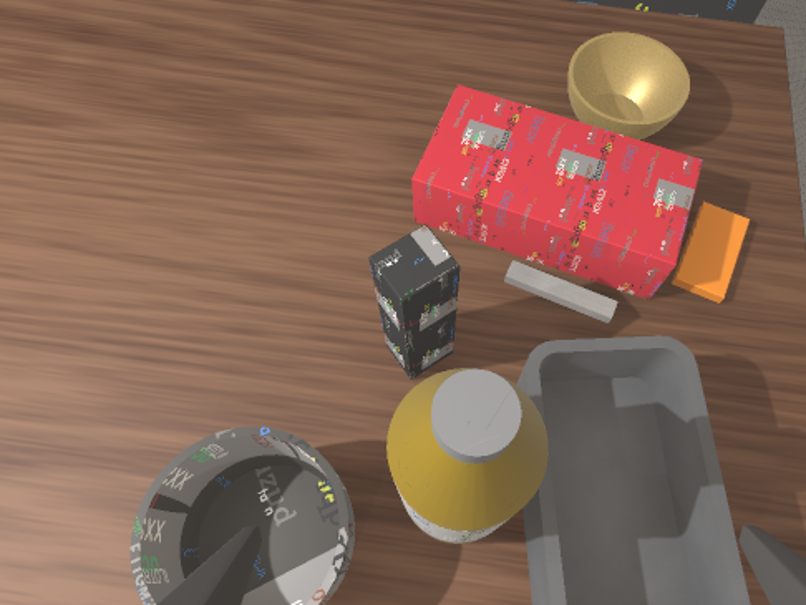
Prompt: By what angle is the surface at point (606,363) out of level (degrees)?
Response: 90 deg

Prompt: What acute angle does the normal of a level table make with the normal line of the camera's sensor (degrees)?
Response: 26 deg

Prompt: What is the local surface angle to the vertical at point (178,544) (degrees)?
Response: 7 deg

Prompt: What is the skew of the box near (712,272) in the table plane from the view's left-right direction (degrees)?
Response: 63 deg

